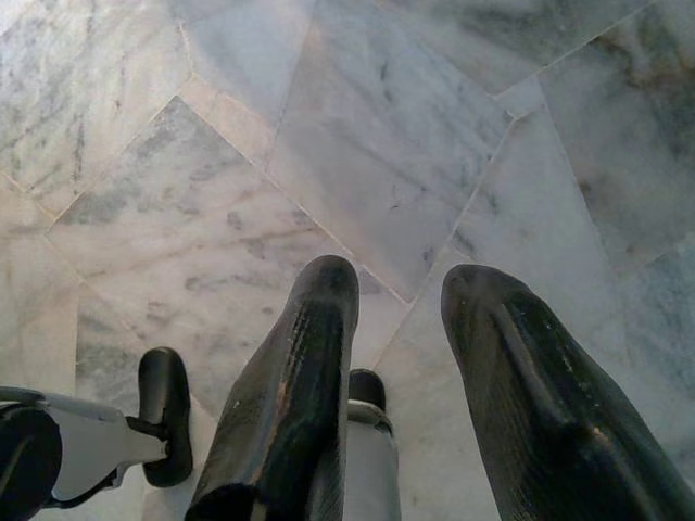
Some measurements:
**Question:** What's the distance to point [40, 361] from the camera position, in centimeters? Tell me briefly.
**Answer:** In camera coordinates, point [40, 361] has a depth of 68.6 cm.

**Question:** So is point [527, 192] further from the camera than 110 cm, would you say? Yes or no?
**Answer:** No

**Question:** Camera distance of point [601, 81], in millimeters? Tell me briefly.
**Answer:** The range from the camera to point [601, 81] is 659 mm.

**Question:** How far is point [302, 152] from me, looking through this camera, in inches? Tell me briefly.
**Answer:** Looking through the camera, point [302, 152] is about 26.8 in away.

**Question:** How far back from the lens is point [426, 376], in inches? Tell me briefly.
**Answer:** The camera sees point [426, 376] at a depth of 24.9 in.

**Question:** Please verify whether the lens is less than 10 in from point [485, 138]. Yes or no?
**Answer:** No

